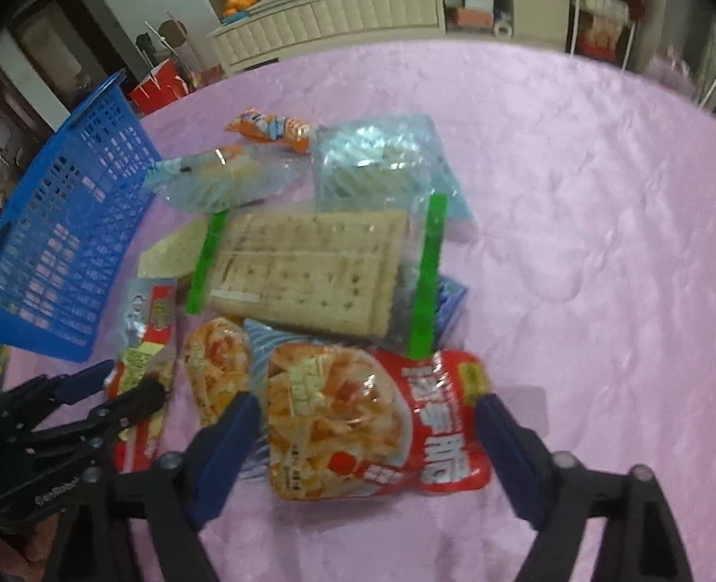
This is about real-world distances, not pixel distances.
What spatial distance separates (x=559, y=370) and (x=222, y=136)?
338 millimetres

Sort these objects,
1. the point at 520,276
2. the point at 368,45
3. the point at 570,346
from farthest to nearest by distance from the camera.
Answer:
the point at 368,45, the point at 520,276, the point at 570,346

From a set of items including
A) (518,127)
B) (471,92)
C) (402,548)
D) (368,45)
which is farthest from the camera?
(368,45)

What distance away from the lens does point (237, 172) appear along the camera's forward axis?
0.148 m

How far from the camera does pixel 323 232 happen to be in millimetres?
131

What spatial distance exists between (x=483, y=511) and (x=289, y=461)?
0.084 metres

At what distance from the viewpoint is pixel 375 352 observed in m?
0.116

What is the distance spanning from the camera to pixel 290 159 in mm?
199

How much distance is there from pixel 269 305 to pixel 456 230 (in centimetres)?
10.3

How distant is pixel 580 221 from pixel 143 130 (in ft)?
1.195

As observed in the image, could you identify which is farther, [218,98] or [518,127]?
[218,98]

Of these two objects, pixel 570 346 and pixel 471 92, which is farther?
pixel 471 92

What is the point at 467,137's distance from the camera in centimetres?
19.1

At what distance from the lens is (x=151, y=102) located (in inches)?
45.20

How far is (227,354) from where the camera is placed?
0.452ft

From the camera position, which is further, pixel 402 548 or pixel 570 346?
pixel 570 346

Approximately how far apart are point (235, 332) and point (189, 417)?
0.064m

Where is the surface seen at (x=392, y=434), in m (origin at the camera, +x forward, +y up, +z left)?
(0.105, -0.052, -0.012)

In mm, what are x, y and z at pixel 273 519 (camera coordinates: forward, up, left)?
(116, -108, 42)

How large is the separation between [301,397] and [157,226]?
224mm

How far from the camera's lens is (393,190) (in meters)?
0.144

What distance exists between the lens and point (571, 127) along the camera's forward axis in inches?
7.00

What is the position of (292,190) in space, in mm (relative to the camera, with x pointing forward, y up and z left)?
(199, 67, 44)
